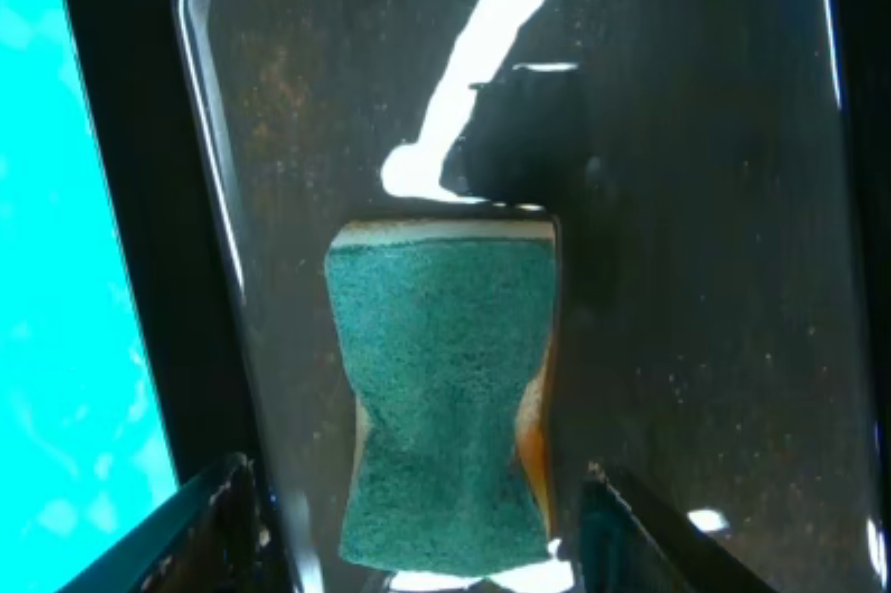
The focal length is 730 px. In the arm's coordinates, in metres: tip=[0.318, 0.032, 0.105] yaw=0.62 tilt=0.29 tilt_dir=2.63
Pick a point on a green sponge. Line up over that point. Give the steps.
Green sponge: pixel (444, 379)
Going straight down, the gripper lands at: (458, 316)
Offset right in the picture ≈ -0.003 m
Offset up in the picture ≈ -0.016 m
Picture right, in the arm's axes = (cos(yaw), sin(yaw)) = (cos(0.62), sin(0.62)) = (0.814, 0.581)
Picture up, in the arm's axes = (-sin(yaw), cos(yaw)) = (-0.581, 0.814)
Move = offset right × picture right + offset up × picture up = -0.003 × (0.814, 0.581) + (-0.016) × (-0.581, 0.814) = (0.007, -0.015) m
New position = tip + move = (0.318, 0.032) + (0.007, -0.015) = (0.325, 0.017) m
Distance to move = √(0.007² + (-0.015)²) = 0.017 m
Lined up before the move (within 0.02 m)? 0.017 < 0.02, so yes
